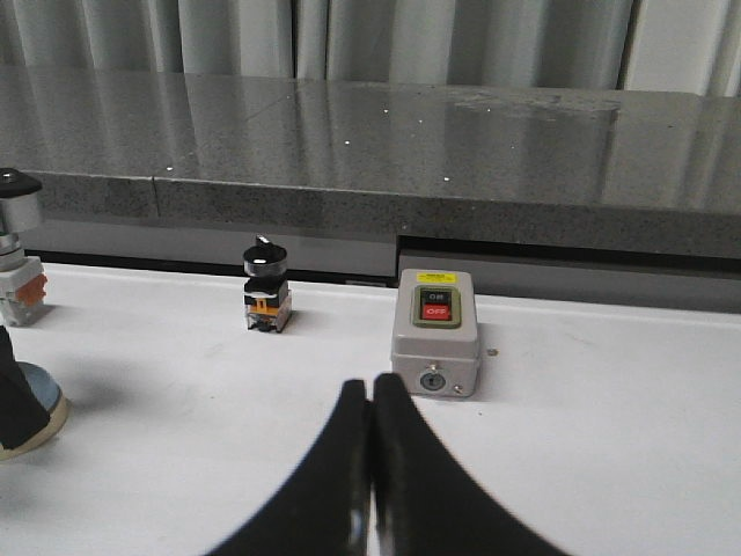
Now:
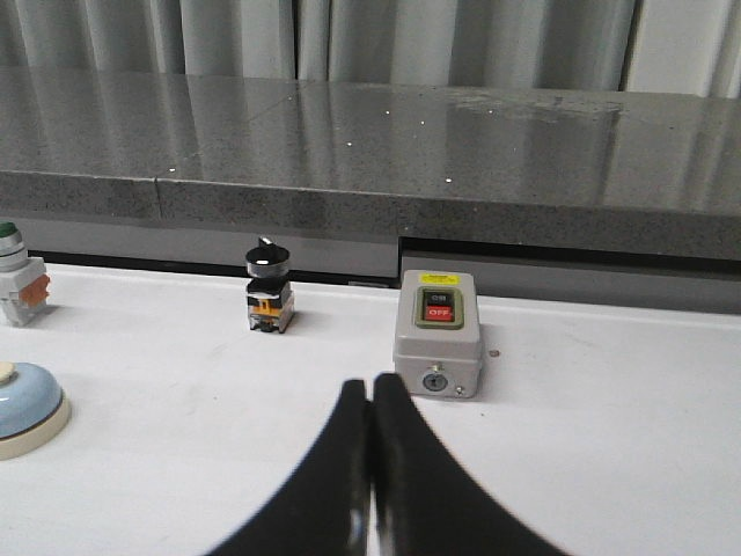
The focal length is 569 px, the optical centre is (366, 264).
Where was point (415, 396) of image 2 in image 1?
[414, 396]
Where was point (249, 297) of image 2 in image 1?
[246, 296]
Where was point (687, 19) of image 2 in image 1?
[685, 17]
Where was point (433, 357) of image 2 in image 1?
[431, 356]
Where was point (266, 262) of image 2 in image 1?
[264, 261]
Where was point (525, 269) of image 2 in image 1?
[523, 268]
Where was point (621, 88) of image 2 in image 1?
[619, 87]
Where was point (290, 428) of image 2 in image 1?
[287, 427]
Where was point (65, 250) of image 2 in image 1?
[62, 250]
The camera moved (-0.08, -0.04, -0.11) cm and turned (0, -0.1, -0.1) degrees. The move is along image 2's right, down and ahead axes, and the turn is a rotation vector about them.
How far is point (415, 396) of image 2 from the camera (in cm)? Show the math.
Same point in image 1: (414, 396)
Lens distortion: small
Corrected for the turn = (414, 396) rotated by (0, 0.1, 0.1) degrees = (415, 396)
Parallax in x = 415 − 415 = 0 px, too small to triangulate
Depth ≈ 39.9 cm
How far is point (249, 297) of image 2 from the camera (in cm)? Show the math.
Same point in image 1: (246, 296)
Lens distortion: small
Corrected for the turn = (246, 296) rotated by (0, 0.1, 0.1) degrees = (247, 296)
Parallax in x = 247 − 249 = -2 px, too small to triangulate
Depth ≈ 45.4 cm
